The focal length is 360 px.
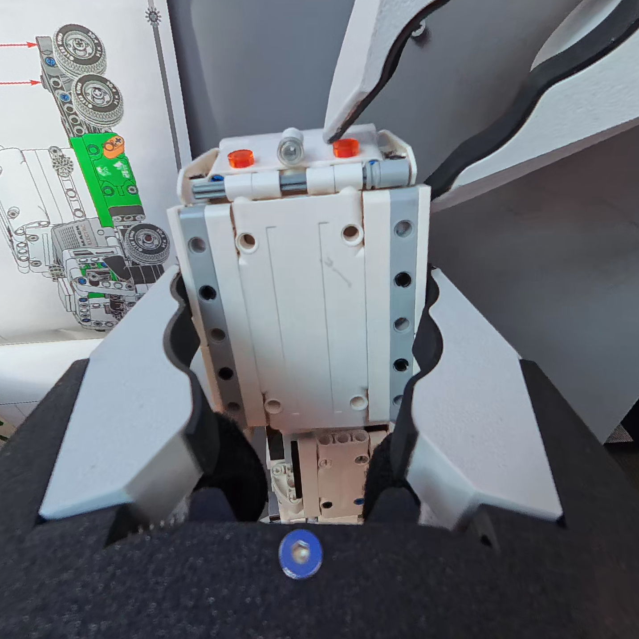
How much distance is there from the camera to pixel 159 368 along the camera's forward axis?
0.085 metres

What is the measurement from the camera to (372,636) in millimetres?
45

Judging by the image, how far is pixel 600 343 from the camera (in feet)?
0.931

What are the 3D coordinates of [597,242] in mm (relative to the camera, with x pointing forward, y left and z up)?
(235, -178, 51)

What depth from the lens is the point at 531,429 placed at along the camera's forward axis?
7.5 centimetres

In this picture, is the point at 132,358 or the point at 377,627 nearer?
the point at 377,627

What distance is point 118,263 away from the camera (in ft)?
0.609

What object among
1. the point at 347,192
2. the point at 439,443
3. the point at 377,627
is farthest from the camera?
the point at 347,192

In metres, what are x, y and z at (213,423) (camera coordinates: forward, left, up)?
(0.082, 0.024, -0.023)

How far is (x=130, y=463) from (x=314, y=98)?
17.4 centimetres

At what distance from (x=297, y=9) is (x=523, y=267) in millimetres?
195

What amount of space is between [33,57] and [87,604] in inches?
7.94

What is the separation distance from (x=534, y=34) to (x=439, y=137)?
5.8cm

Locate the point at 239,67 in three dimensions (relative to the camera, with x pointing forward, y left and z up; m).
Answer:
(0.160, 0.037, 0.118)

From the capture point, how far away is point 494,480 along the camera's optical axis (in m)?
0.065

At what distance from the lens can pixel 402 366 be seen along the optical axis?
5.22 inches

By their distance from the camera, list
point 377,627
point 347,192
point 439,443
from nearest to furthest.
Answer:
point 377,627 < point 439,443 < point 347,192

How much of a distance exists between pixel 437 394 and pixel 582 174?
205mm

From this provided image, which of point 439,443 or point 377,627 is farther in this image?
point 439,443

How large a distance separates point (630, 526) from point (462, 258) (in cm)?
18.9

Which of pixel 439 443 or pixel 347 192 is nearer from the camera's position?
pixel 439 443

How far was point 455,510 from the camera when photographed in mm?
68

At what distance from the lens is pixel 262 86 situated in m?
0.165
